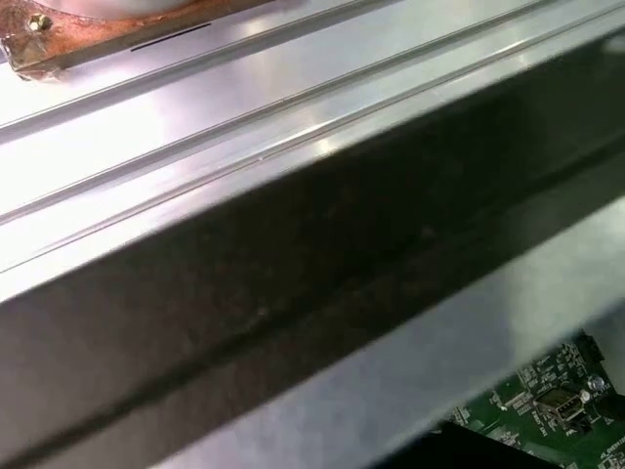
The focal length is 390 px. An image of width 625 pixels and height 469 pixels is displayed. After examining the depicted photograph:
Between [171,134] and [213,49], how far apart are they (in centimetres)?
5.3

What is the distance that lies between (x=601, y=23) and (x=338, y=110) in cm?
18.3

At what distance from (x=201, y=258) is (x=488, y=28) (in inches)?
8.95

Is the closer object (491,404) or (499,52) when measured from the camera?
(491,404)

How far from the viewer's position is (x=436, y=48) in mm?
226

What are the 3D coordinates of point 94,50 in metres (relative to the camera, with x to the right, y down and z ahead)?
(-0.107, -0.093, 0.190)

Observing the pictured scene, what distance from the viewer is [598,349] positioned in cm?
18.9

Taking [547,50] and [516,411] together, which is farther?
[547,50]

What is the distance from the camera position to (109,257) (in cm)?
24.4

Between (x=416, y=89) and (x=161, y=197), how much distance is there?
0.495 ft

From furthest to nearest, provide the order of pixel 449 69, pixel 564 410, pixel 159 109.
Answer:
1. pixel 449 69
2. pixel 159 109
3. pixel 564 410

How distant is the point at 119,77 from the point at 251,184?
8.8 cm

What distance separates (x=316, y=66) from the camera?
0.213m

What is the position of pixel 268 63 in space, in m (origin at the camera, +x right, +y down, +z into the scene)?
(-0.023, -0.095, 0.210)

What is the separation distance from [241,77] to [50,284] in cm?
17.1

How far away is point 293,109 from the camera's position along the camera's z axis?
0.680 ft

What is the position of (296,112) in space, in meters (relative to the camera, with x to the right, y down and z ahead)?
(-0.008, -0.067, 0.207)

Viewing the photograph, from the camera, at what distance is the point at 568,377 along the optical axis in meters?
0.188

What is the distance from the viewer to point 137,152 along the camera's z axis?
0.190 meters

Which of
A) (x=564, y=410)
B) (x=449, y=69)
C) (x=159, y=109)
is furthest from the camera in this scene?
(x=449, y=69)

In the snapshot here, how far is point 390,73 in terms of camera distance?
0.719ft

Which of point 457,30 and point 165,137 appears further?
point 457,30

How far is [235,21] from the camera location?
21.0 centimetres
